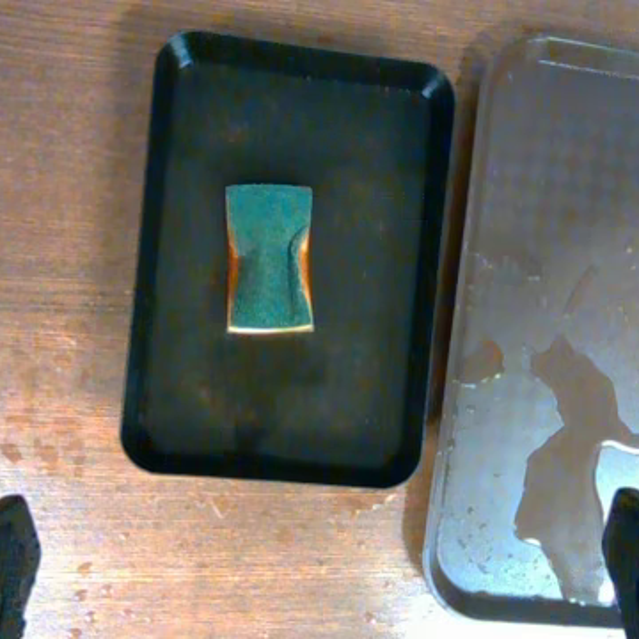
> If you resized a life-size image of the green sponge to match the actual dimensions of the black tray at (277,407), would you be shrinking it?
no
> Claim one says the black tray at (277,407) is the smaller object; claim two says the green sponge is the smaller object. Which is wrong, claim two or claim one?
claim one
